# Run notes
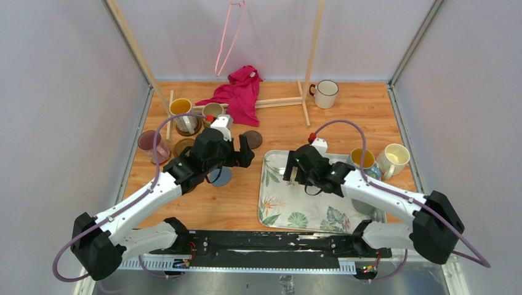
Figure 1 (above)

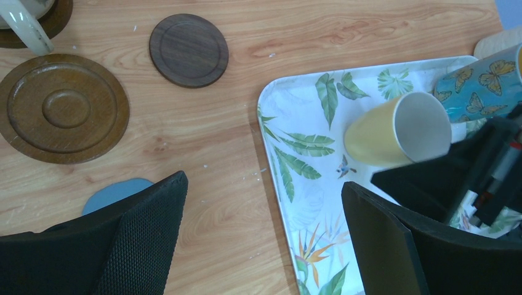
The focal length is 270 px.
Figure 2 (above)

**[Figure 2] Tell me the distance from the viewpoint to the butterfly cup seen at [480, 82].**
around 36.2 centimeters

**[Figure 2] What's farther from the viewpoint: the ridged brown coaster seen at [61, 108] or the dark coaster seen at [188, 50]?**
the dark coaster

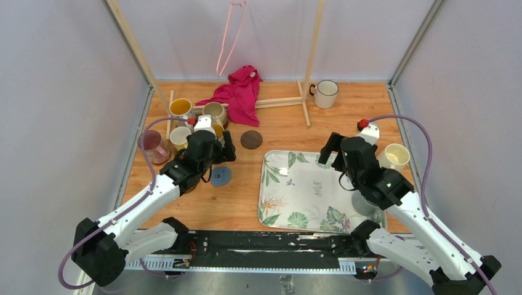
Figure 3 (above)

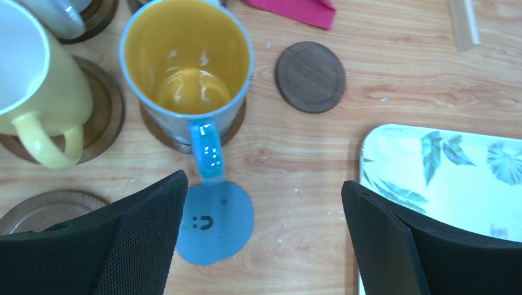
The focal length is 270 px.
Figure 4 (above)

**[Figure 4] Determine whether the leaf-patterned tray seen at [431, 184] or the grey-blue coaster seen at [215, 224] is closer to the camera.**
the grey-blue coaster

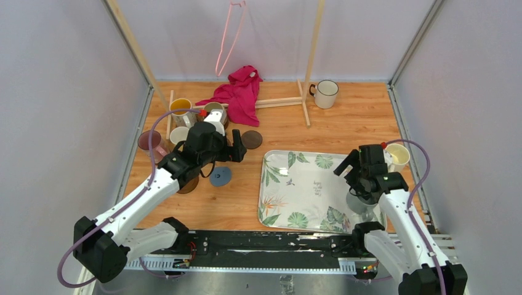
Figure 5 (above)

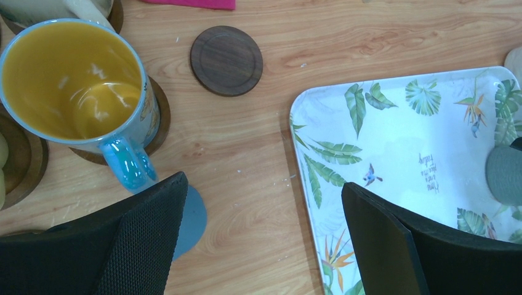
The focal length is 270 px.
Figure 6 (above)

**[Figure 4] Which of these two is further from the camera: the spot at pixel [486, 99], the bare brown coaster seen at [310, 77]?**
the spot at pixel [486, 99]

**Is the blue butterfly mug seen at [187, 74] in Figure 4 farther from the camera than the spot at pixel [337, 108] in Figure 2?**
nope

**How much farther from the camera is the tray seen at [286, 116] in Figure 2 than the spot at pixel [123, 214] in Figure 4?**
25.5 centimeters

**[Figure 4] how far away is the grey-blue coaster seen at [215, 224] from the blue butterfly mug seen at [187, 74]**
around 15.8 centimeters

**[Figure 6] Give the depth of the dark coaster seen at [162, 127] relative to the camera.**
around 29.3 centimeters

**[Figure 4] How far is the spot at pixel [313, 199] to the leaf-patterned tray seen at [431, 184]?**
around 16.0 centimeters

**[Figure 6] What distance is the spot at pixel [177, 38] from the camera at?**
around 31.6 centimeters

